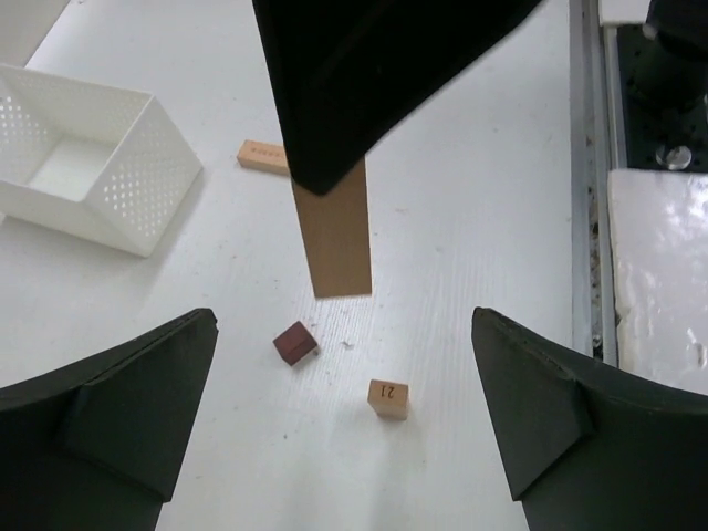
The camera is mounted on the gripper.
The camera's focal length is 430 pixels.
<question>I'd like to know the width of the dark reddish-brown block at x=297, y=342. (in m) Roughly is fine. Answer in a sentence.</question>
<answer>Side to side, the width of the dark reddish-brown block at x=297, y=342 is about 0.03 m.</answer>
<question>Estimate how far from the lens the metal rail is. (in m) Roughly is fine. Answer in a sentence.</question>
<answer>In this image, the depth of the metal rail is roughly 0.40 m.</answer>
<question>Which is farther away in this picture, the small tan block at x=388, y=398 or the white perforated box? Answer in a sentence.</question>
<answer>Of the small tan block at x=388, y=398 and the white perforated box, the more distant from the viewpoint is the white perforated box.</answer>
